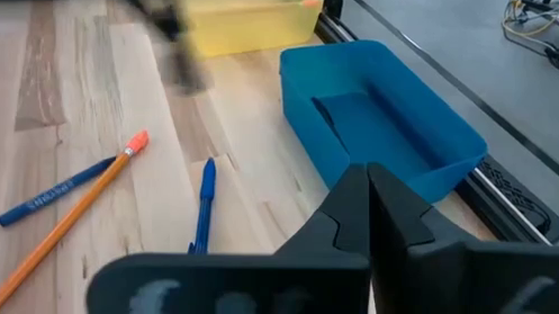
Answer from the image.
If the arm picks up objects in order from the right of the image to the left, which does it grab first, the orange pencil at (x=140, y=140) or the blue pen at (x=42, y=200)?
The orange pencil

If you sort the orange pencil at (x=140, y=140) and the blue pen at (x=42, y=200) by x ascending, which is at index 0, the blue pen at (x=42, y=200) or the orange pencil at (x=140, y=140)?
The blue pen

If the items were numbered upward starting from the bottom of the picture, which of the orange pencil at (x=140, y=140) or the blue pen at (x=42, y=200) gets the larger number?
The orange pencil

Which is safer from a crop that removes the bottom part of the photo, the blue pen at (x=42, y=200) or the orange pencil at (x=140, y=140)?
The orange pencil

